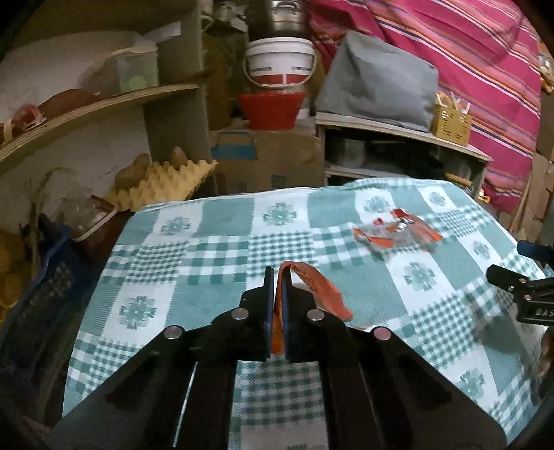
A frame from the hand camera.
The distance of the orange wrapper seen at (320, 289) from the surface at (140, 276) is about 210 millimetres.
In this photo, of the surface at (426, 123) and the orange wrapper seen at (320, 289), the one closer to the camera is the orange wrapper seen at (320, 289).
Comparing the surface at (238, 345) with the surface at (140, 276), the object at greater depth is the surface at (140, 276).
As for the surface at (263, 382) and the surface at (138, 280), the farther away is the surface at (138, 280).
The surface at (191, 304) lies at roughly 192 millimetres from the camera.
